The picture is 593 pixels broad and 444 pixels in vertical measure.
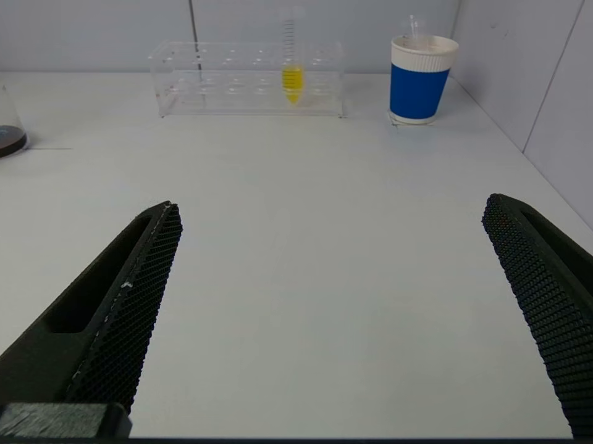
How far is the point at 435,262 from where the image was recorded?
1.007 ft

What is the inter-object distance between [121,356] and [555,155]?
431 millimetres

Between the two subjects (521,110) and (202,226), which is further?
(521,110)

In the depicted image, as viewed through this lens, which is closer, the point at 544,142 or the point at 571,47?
the point at 571,47

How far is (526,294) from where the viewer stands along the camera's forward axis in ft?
0.33

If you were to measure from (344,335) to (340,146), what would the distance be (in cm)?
25.8

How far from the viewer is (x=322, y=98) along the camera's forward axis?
54.0 centimetres

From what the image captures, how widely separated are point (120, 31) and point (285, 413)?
63.6 cm

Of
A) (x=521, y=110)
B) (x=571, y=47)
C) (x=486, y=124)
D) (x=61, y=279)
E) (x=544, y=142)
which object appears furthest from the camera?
(x=486, y=124)

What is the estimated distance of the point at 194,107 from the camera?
52.9 centimetres

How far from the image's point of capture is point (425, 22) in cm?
62.5

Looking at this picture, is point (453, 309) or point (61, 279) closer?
point (453, 309)

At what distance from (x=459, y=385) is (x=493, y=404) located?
0.02 metres

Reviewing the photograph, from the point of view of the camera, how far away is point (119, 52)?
64.9cm

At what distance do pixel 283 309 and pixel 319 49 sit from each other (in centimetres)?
50.3

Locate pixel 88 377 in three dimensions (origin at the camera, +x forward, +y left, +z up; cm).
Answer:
(7.1, 3.7, -2.7)

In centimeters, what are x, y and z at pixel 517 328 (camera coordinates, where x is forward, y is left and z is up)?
(25.7, -14.3, -7.0)

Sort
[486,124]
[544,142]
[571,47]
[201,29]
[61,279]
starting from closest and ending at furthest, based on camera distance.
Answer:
[61,279] < [571,47] < [544,142] < [486,124] < [201,29]

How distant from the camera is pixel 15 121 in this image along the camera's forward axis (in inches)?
17.50

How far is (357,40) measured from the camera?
63.8 cm

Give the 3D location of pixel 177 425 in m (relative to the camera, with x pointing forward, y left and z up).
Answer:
(0.208, 0.062, -0.106)

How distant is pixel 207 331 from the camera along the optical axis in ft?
0.84

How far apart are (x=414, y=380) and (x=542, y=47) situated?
37.5 cm
